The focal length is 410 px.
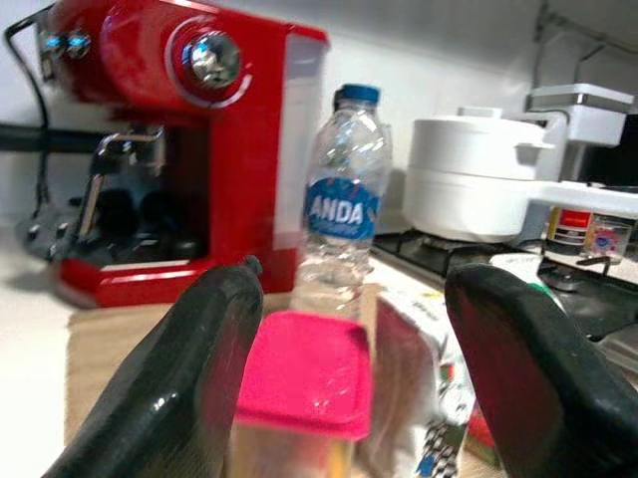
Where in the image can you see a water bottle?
(343, 199)

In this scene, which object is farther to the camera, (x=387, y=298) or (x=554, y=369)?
(x=387, y=298)

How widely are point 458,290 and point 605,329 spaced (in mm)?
412

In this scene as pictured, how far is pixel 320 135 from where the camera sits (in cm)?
31.5

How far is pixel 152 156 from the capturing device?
42.3cm

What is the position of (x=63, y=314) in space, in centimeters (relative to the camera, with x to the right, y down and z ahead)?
(-23.1, 6.7, 35.9)

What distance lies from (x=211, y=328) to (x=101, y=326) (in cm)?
32.3

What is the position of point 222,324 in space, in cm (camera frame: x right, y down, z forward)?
(-1.7, 1.5, 6.9)

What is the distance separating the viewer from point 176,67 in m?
0.336

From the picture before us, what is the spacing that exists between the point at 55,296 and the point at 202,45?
10.81 inches

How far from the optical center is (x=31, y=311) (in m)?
0.359

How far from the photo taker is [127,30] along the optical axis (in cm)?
31.4

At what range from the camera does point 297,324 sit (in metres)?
0.234

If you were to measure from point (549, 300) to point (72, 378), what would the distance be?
30.2 cm

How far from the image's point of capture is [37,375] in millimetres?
274

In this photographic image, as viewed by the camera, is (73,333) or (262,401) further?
(73,333)

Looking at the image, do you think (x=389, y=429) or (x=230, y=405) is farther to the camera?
(x=389, y=429)

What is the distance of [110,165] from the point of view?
0.353 m
